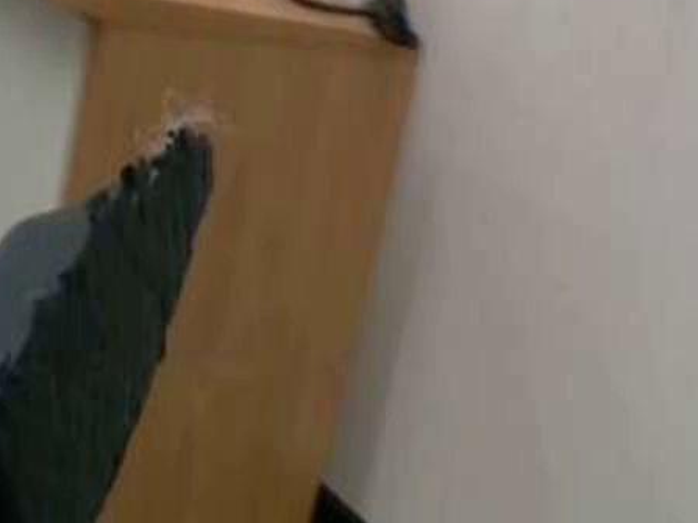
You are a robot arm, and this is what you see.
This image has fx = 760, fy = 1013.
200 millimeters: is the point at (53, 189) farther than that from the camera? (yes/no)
yes
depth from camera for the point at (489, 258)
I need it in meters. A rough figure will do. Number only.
0.72
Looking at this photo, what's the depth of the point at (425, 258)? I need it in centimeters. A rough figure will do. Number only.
77
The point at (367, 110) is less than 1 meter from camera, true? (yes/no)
yes
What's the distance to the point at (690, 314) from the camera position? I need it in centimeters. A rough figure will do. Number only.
61
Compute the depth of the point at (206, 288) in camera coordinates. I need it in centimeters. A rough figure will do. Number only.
53
